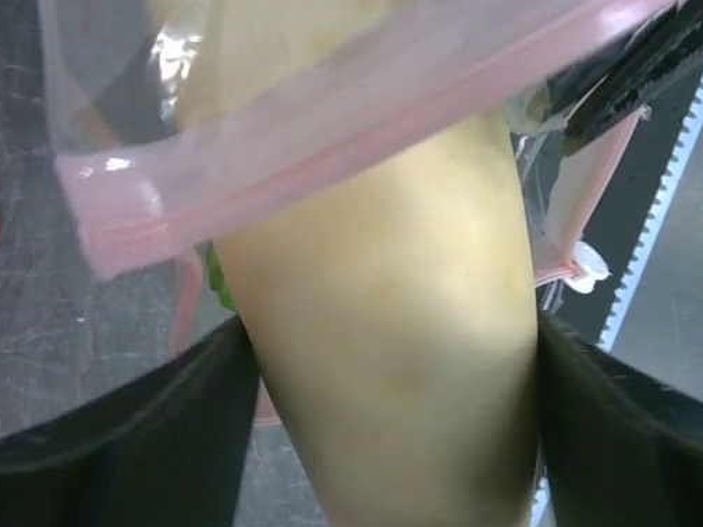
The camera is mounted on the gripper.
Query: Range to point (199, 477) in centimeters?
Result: 10.1 cm.
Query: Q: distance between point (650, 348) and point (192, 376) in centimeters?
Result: 42.3 cm.
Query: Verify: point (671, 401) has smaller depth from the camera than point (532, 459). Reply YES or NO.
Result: YES.
